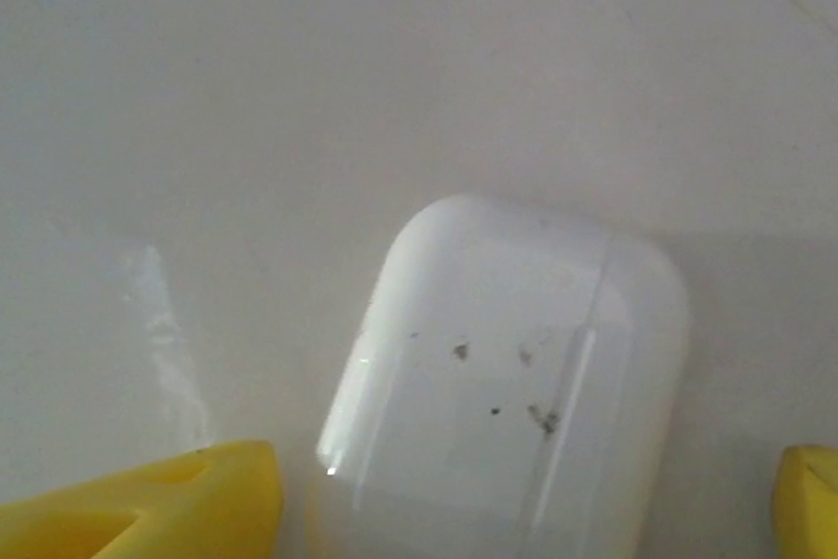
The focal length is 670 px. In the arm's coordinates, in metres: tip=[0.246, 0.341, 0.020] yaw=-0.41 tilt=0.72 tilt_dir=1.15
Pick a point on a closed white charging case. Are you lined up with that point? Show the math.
Closed white charging case: at (502, 434)
Spot straight below the gripper: (526, 475)
Offset right in the picture ≈ -0.003 m
Offset up in the picture ≈ 0.005 m
Picture right, in the arm's axes = (cos(yaw), sin(yaw)) = (cos(-0.41), sin(-0.41)) = (0.917, -0.399)
Picture up, in the arm's axes = (-sin(yaw), cos(yaw)) = (0.399, 0.917)
Move = offset right · picture right + offset up · picture up = -0.003 · (0.917, -0.399) + 0.005 · (0.399, 0.917) = (-0.001, 0.006) m
Goal = tip + move = (0.246, 0.341) + (-0.001, 0.006) = (0.245, 0.347) m
Length of the move = √((-0.001)² + 0.006²) = 0.006 m
Lined up (within 0.02 m)? 0.006 < 0.02, so yes
